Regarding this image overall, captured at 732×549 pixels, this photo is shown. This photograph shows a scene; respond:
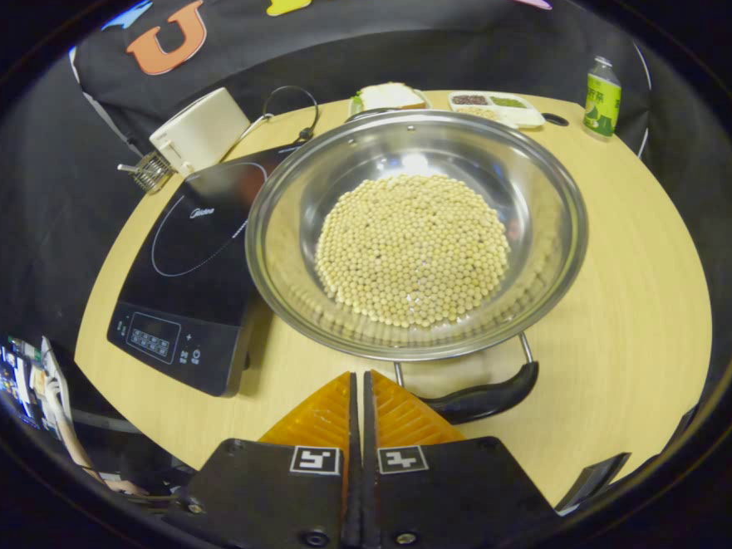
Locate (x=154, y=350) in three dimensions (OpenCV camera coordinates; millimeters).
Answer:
(-222, 94, 207)

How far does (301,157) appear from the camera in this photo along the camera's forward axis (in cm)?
25.7

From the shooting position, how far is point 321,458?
6.1 centimetres

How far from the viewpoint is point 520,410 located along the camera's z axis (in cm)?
16.0

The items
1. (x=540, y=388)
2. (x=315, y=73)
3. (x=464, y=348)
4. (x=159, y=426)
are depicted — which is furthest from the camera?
(x=315, y=73)

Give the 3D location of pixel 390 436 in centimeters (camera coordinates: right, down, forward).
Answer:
(1.0, 6.8, 8.3)

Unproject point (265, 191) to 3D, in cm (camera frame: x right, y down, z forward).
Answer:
(-10.0, -9.4, 24.2)

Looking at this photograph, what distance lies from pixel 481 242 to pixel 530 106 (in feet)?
1.304

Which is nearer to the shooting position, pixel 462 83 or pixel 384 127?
pixel 384 127

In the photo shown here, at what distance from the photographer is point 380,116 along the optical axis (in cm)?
24.5

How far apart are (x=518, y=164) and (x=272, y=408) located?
1.154 feet

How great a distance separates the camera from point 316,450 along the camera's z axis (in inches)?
2.53

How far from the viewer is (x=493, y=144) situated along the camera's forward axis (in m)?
0.218

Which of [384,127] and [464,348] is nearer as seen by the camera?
[464,348]

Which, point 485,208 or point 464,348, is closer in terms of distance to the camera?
point 464,348

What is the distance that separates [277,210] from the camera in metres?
0.245

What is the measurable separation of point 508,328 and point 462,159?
0.211 meters

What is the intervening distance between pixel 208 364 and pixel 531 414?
273 millimetres

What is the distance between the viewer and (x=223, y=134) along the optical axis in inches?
18.35

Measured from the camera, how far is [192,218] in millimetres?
304

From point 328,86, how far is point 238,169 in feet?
1.407

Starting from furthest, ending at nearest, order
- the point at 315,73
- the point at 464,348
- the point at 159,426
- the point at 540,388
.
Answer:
the point at 315,73 → the point at 159,426 → the point at 540,388 → the point at 464,348

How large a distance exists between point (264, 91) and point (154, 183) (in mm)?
408
